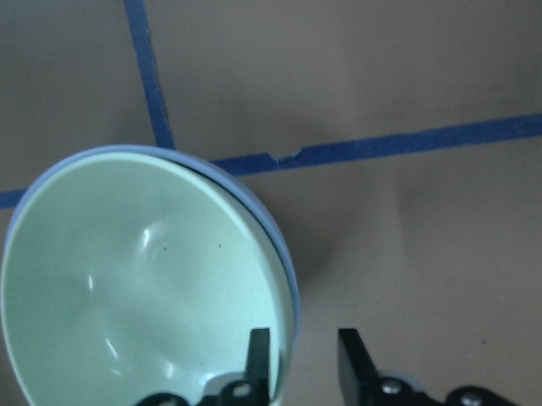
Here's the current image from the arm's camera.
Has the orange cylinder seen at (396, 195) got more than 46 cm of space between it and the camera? I can't find the orange cylinder in this picture.
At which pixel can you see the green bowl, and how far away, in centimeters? (137, 286), 21.2 cm
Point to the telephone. I don't see any telephone in this image.
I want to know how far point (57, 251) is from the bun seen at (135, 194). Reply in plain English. There isn't a bun in this view.
